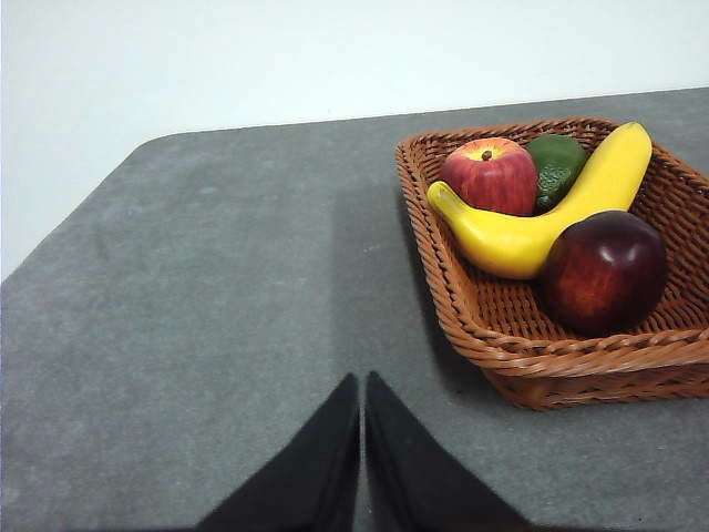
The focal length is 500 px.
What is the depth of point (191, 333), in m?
0.334
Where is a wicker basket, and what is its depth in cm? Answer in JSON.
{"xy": [540, 365], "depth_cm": 20.6}
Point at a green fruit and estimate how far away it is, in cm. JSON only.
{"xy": [559, 157], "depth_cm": 38.5}
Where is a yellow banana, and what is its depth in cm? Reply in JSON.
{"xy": [507, 246], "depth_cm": 30.4}
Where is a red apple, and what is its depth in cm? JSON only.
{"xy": [491, 172], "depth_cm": 33.7}
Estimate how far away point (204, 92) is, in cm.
68.1
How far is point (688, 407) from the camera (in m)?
0.255
